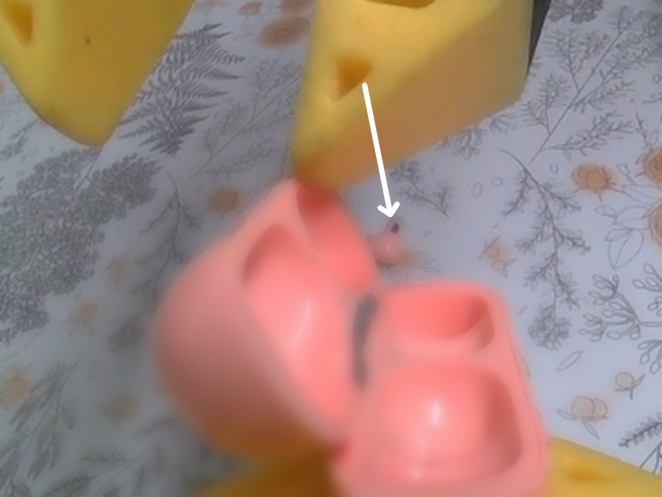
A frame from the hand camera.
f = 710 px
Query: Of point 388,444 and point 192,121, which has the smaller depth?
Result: point 388,444
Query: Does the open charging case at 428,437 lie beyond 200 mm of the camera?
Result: No.
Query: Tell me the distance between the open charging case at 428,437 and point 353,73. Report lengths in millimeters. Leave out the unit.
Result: 45
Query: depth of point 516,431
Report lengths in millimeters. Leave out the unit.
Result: 68
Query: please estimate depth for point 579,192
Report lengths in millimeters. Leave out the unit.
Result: 342
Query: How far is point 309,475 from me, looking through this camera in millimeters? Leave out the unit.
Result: 80
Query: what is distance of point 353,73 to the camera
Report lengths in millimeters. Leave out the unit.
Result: 89
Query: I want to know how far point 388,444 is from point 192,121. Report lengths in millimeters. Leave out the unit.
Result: 430
